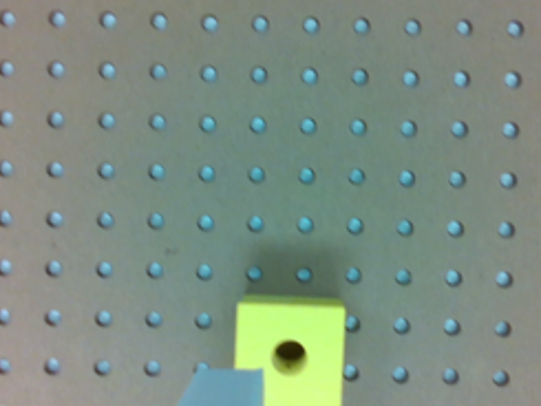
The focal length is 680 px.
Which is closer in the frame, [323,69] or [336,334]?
[336,334]

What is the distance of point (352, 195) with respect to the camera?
343 millimetres

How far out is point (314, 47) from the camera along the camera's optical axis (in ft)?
1.122

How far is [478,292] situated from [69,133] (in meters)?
0.222

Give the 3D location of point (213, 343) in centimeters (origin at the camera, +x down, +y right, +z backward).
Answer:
(7.2, -2.9, -34.8)

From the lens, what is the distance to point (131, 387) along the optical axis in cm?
35.0

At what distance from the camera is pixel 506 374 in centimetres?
34.1

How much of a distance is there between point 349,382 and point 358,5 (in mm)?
191

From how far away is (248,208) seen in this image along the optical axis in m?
0.345

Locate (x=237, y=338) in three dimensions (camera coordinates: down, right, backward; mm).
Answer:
(63, -15, -316)

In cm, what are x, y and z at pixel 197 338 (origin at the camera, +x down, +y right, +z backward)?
(7.0, -3.7, -34.8)

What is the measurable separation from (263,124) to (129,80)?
71mm

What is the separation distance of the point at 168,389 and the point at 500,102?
0.222 m

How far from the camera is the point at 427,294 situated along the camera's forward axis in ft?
1.120

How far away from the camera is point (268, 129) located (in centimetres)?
34.4

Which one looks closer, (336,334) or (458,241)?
(336,334)

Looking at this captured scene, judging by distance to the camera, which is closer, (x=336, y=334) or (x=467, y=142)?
(x=336, y=334)

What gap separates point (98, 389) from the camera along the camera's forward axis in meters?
0.351

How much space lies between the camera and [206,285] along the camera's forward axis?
0.347m

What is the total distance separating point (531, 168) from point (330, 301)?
4.77 inches

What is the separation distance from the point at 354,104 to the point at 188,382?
6.51 inches
